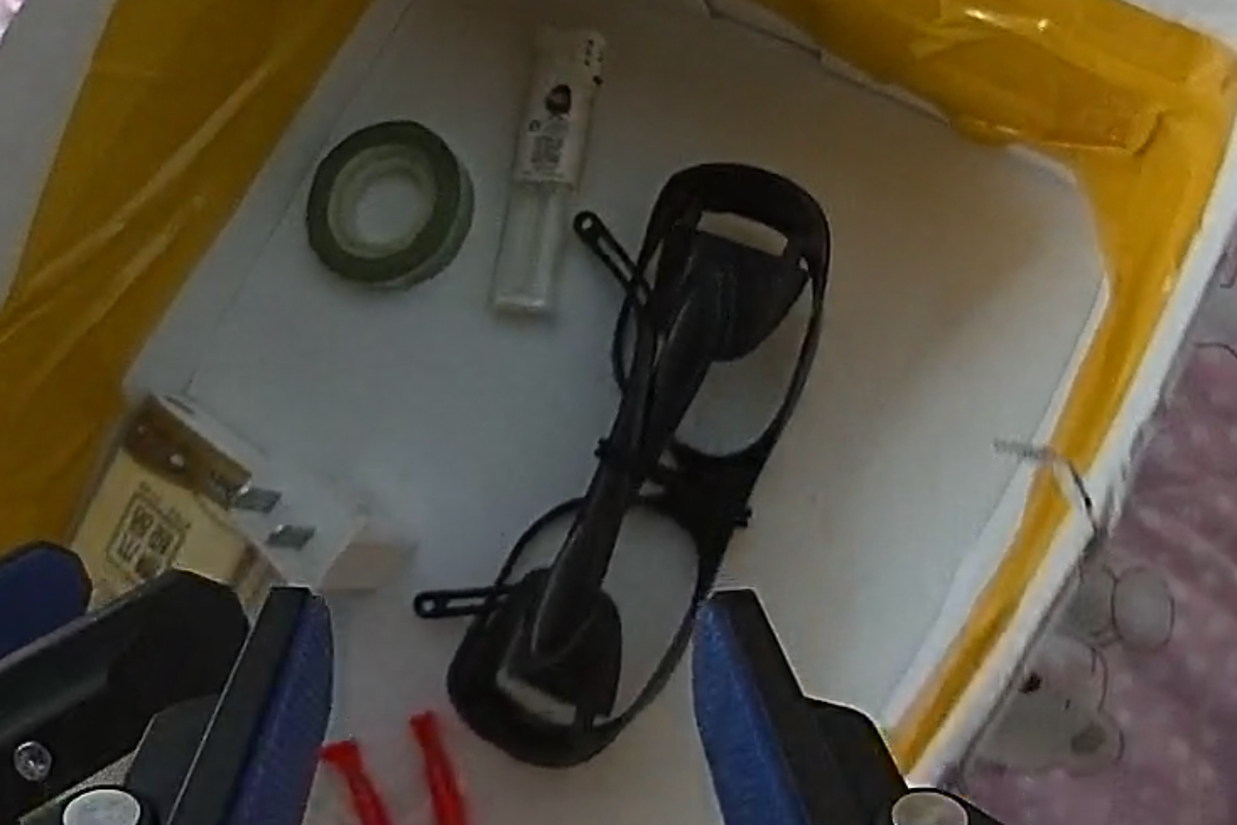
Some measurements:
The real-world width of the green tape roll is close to 50mm.
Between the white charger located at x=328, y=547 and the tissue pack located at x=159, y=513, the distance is 64mm.
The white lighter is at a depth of 278mm.
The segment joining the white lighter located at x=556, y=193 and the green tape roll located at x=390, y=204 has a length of 48mm.
